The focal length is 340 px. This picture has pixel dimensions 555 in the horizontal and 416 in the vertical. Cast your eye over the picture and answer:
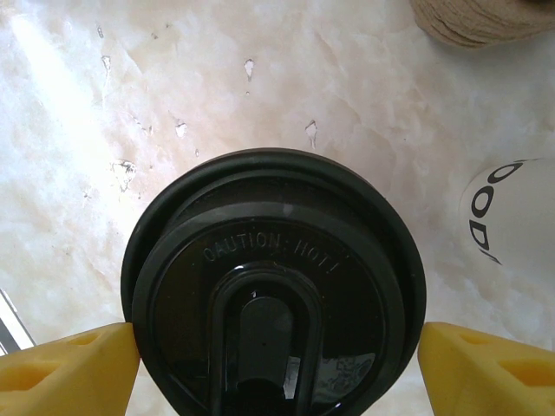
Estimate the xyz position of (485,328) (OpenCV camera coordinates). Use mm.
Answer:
(147, 82, 239)

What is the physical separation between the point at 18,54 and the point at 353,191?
0.678 ft

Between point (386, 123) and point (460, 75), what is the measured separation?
54 mm

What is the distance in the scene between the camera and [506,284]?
0.23 metres

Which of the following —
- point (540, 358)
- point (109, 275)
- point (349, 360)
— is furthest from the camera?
point (109, 275)

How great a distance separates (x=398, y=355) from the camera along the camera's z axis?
0.09 metres

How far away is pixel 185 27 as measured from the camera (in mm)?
192

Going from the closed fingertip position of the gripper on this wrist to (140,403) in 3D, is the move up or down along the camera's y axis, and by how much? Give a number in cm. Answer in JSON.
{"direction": "down", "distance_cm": 9.4}

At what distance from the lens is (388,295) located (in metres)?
0.09

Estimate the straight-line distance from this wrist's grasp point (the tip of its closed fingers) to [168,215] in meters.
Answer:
0.05

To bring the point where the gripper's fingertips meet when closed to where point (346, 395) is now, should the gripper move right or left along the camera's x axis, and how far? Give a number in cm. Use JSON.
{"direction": "right", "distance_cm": 1.8}

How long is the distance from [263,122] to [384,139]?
7.6 cm

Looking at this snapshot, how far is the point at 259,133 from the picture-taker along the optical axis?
20.5 centimetres

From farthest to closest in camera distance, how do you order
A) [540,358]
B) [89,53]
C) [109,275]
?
[109,275], [89,53], [540,358]

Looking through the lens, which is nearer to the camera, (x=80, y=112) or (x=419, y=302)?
(x=419, y=302)

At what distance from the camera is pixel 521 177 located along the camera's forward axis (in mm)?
178

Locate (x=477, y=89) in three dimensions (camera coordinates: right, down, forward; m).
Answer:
(0.124, -0.076, 0.210)

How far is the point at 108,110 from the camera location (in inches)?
7.72

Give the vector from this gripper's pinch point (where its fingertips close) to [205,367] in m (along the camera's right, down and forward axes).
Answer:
(-0.020, 0.008, 0.000)

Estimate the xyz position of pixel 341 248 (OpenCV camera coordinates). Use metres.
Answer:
(0.015, 0.009, 0.082)

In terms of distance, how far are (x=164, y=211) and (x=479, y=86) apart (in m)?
0.21

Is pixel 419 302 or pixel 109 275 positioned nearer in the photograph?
pixel 419 302

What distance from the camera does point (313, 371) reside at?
88mm

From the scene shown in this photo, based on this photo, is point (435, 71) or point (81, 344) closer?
point (81, 344)

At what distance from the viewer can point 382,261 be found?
8.3cm

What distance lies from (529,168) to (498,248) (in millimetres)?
45

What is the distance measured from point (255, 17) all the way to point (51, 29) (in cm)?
11.3
